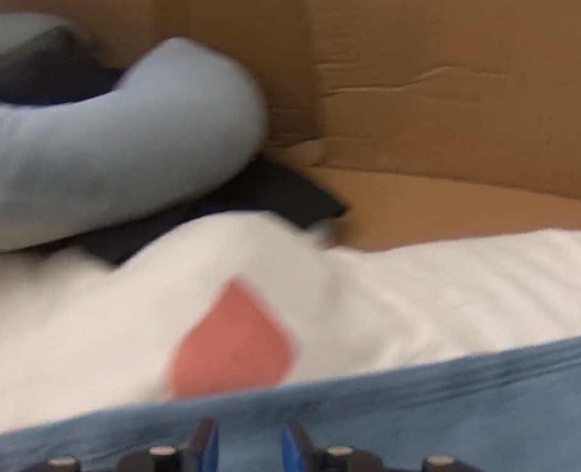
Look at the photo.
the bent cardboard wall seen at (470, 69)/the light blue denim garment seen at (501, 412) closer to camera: the light blue denim garment
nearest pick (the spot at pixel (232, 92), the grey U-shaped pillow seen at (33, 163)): the grey U-shaped pillow seen at (33, 163)
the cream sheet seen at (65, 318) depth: 8.5 inches
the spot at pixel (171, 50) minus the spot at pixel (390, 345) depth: 3.1 inches
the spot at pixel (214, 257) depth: 9.5 inches
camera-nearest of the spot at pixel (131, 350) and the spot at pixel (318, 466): the spot at pixel (318, 466)
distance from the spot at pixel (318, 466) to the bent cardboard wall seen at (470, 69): 14.5 inches
